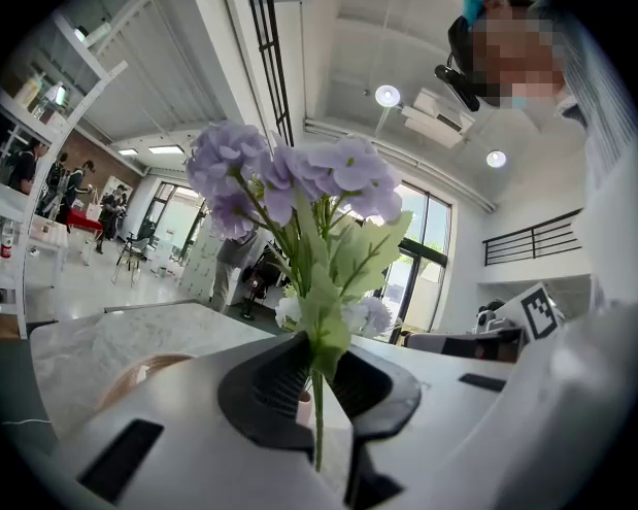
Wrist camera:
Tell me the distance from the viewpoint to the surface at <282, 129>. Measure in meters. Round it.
2.50
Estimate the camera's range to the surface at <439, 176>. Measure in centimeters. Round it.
354
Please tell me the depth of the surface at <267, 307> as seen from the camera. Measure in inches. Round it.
119
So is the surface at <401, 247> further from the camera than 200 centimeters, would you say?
Yes
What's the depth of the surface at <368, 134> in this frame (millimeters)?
3467
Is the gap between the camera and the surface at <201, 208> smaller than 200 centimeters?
No
